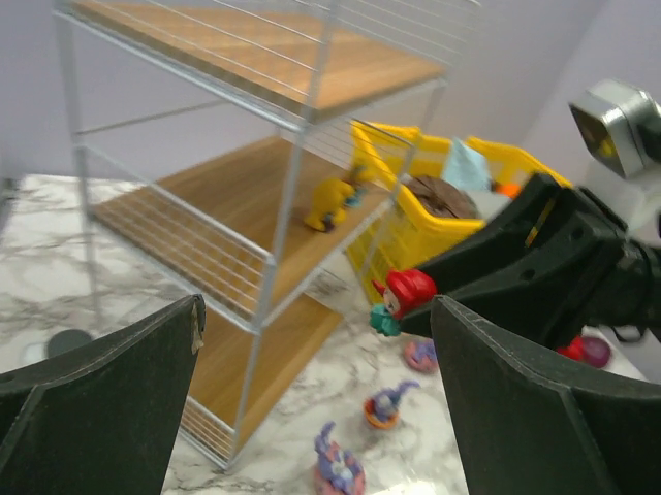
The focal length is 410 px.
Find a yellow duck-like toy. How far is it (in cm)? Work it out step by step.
Pixel: (334, 191)
Edges: (319, 231), (339, 179)
Size in pixels = sqrt((339 - 319)^2 + (231 - 179)^2) = 56 px
Physical size ≈ 5.7 cm
Distance = focal length * physical size / size in pixels = 410 * 5.7 / 56 = 41.7 cm
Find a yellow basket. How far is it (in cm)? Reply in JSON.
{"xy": [414, 236], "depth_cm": 58.5}
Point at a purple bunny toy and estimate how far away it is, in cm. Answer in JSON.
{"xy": [338, 473], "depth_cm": 44.9}
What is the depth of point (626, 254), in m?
0.205
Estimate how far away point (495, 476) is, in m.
0.092
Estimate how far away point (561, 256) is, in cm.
21.1
